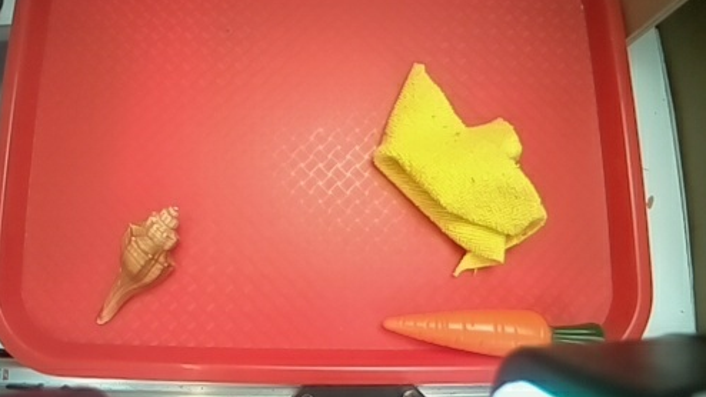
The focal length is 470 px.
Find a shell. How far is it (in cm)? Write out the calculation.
Position in the image: (142, 262)
Opposite edges: (120, 260), (165, 274)
Size in pixels = √((165 - 120)² + (274 - 260)²) = 47 px
True size ≈ 2.8 cm
Depth = focal length · true size / size in pixels = 470 · 2.8 / 47 = 28.0 cm
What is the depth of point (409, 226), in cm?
31.4
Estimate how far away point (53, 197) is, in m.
0.309
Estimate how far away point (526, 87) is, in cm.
32.7
